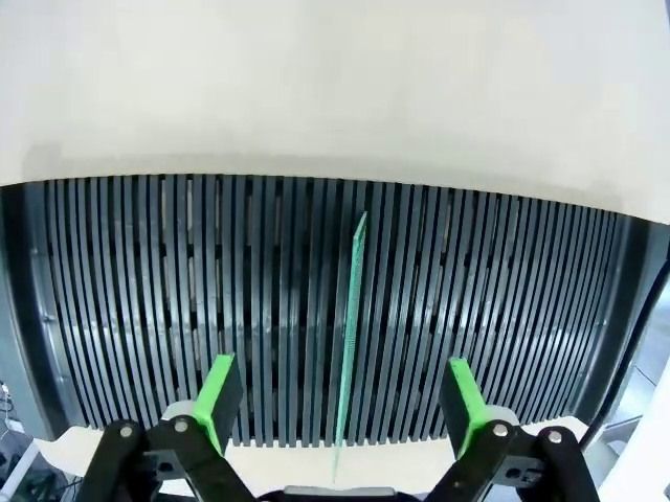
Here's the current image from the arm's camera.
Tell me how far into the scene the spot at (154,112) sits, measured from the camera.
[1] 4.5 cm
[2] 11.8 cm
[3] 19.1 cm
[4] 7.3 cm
3
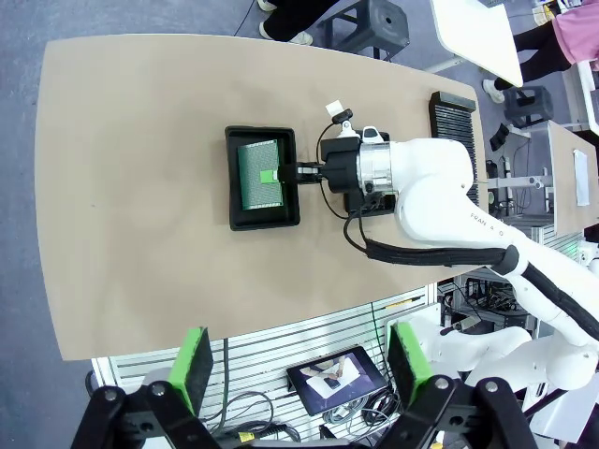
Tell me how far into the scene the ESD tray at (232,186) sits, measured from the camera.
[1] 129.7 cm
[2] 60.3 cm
2
